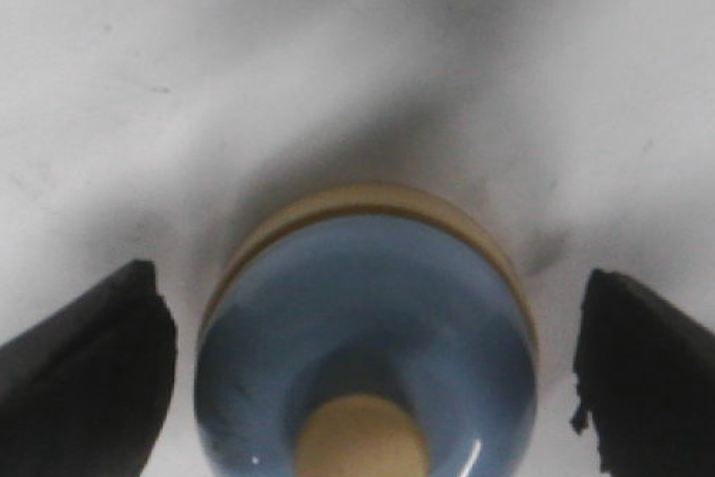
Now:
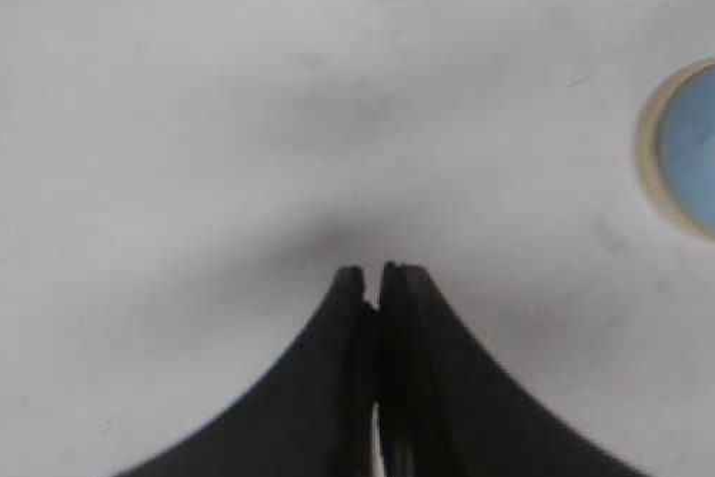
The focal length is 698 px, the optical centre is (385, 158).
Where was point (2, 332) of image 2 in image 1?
out of view
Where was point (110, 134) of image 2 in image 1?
out of view
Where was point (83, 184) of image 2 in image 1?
out of view
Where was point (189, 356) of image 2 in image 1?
out of view
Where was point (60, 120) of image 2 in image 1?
out of view
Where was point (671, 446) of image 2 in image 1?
out of view
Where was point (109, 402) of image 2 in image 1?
out of view
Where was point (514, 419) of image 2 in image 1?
on the gripper
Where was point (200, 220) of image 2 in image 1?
out of view
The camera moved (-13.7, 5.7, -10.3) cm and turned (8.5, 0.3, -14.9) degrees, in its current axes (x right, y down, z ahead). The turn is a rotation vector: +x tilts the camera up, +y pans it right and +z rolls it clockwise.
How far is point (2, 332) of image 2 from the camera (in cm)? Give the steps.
Match in image 1: out of view, so can't triangulate
Depth by eye ~ 23.5 cm
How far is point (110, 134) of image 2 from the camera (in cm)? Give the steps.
Match in image 1: out of view, so can't triangulate
Depth by eye ~ 23.6 cm
